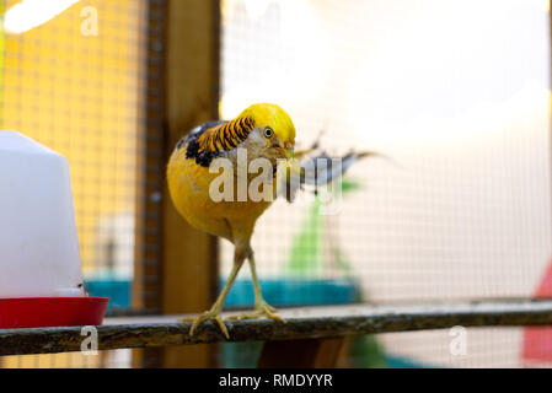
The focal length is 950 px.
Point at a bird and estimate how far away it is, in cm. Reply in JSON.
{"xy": [235, 211], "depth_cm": 112.3}
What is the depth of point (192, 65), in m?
1.638
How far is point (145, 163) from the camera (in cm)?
161.3
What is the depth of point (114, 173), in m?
1.626
